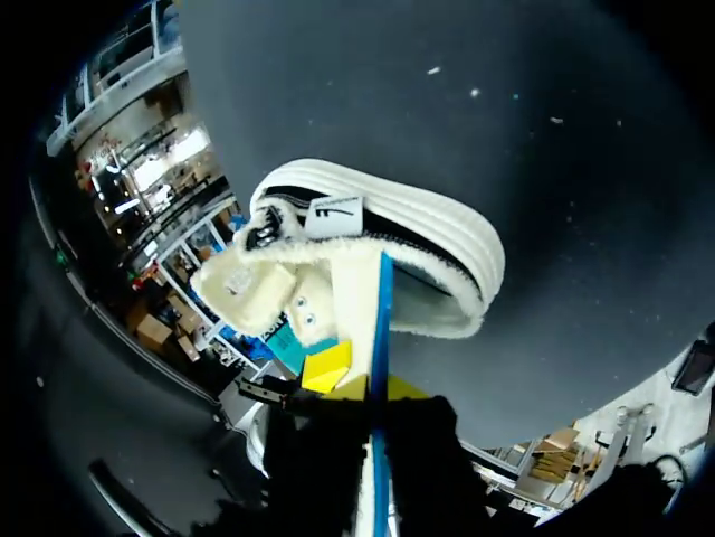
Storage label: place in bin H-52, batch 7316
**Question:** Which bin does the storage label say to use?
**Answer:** The label says to use bin H-52.

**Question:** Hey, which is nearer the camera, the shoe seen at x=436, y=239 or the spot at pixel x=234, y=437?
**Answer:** The shoe seen at x=436, y=239 is closest.

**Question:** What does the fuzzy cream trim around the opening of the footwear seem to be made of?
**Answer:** Fleece or a similar fluffy fabric

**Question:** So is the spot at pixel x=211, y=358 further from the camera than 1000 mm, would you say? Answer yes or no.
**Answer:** Yes.

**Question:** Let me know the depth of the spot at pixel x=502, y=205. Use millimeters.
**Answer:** That's 107 mm.

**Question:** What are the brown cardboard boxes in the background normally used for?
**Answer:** They are normally used for storing or shipping things.

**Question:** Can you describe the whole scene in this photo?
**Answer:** A cream and black shoe with a thick ridged sole lies on its side on a dark grey surface, with a gripper reaching toward it from the bottom of the view. The gripper has a long cream and blue strip and some yellow parts near it. Behind the surface is a cluttered indoor space with shelves, cardboard boxes and bright lights.

